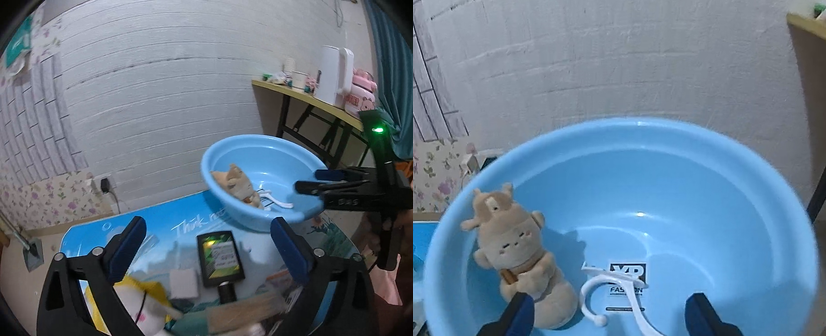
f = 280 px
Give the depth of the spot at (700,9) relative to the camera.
Around 0.510 m
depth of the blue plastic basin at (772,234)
Around 0.164 m
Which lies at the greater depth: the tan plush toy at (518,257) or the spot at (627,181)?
The spot at (627,181)
